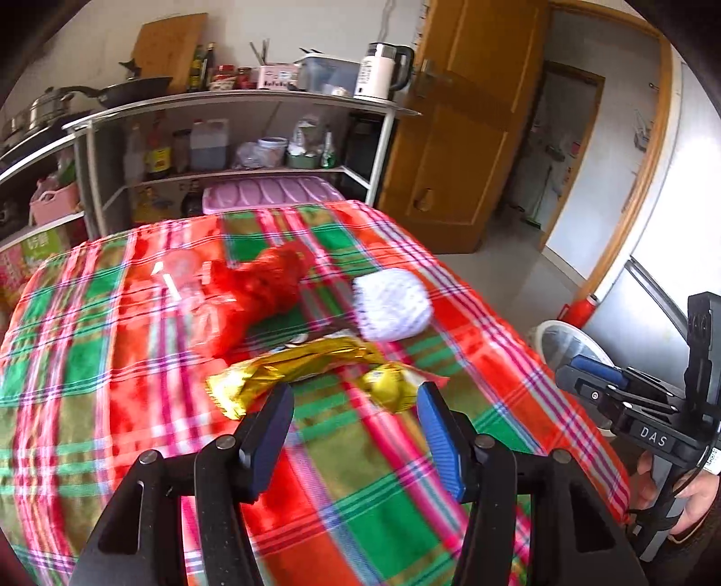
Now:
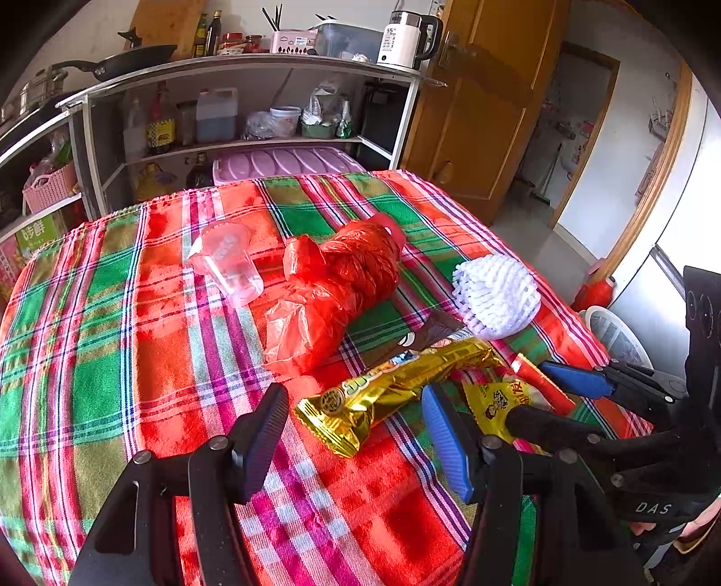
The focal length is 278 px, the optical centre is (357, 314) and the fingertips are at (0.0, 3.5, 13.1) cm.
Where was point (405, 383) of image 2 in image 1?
[274, 366]
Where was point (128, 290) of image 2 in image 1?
[114, 296]
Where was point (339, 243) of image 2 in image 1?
[249, 264]
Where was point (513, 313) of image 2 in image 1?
[397, 318]
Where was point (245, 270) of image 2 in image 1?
[194, 285]
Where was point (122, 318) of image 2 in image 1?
[108, 315]
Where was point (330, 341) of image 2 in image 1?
[232, 335]
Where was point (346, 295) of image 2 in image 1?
[247, 302]
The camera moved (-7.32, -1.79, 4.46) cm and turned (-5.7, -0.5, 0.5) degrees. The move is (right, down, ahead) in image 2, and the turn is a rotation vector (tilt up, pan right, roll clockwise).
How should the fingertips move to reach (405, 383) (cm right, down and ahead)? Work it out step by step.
In image 1: (274, 366)
Lens distortion: small
Without the rotation = (274, 366) rotated by (5.7, 0.5, -0.5) degrees = (278, 338)
Disparity in x = 278 − 405 = -127 px
Pixels from centre = 278 − 357 = -79 px
Depth = (focal length × move right − pixels from centre × move ahead) ÷ disparity = (278 × (-7.32) − (-79) × 4.46) ÷ (-127) = (-2034.96 − (-352.34)) ÷ (-127) = -1682.62 ÷ (-127) = 13.2 cm
Right of the camera = (x − centre x) × depth ÷ focal length = (405 − 357) × 13.2 ÷ 278 = 2.3 cm
Down from the camera = (y − centre y) × depth ÷ focal length = (383 − 314) × 13.2 ÷ 278 = 3.3 cm
From the fingertips = (right, down, depth) − fingertips = (2.3, 3.3, 13.2) − (0.0, 3.5, 13.1) = (2.3, -0.2, 0.1) cm
Between the fingers? maybe
